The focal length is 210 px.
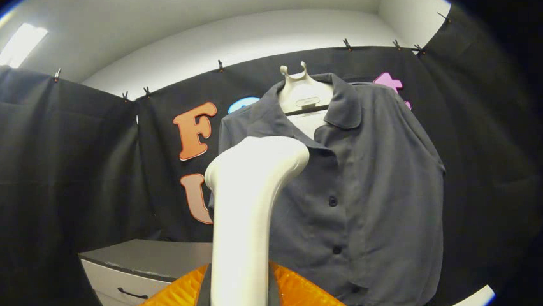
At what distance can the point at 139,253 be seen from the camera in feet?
1.59

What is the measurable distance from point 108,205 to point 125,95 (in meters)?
0.90

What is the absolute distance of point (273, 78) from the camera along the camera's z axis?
1.14 metres

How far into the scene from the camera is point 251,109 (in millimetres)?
461

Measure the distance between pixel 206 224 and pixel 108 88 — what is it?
7.686 feet

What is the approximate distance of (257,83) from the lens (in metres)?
1.15

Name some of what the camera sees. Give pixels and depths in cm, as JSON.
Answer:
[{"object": "gray cabinet", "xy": [143, 266], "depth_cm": 38.9}, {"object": "dark gray shirt", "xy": [366, 196], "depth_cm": 33.9}, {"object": "white garment steamer", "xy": [241, 240], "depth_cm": 10.8}, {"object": "white dummy", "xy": [302, 94], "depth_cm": 45.3}]

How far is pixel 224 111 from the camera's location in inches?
44.94

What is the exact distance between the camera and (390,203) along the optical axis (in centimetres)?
32.1

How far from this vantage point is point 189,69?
1.81 meters

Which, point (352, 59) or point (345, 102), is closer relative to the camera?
point (345, 102)

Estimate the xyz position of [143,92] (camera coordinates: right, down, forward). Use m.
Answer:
(-0.912, -0.549, 1.275)

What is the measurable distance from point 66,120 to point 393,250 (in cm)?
139.7

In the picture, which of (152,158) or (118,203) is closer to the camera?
(118,203)

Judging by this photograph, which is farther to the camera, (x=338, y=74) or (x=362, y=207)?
(x=338, y=74)

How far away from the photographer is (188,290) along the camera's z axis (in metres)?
0.08

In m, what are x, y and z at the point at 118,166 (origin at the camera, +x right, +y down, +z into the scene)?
(-0.871, 0.064, 0.964)

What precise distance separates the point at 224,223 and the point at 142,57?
9.131 ft
